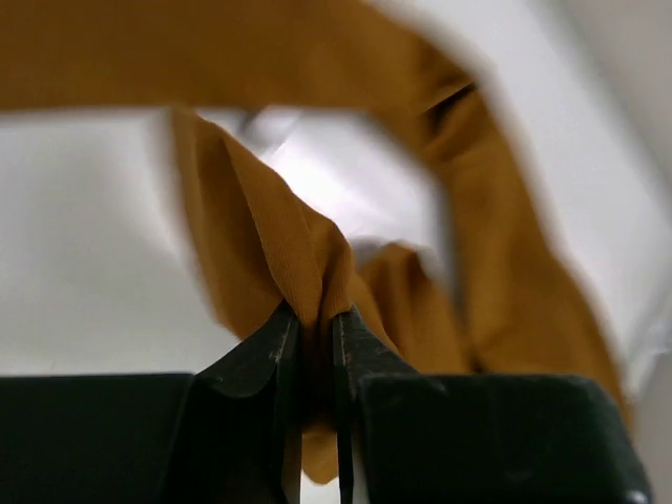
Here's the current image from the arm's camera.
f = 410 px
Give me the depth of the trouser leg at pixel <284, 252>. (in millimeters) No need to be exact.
133 millimetres
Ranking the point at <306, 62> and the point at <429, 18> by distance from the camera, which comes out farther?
the point at <429, 18>
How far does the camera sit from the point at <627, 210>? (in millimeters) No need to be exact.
638 millimetres
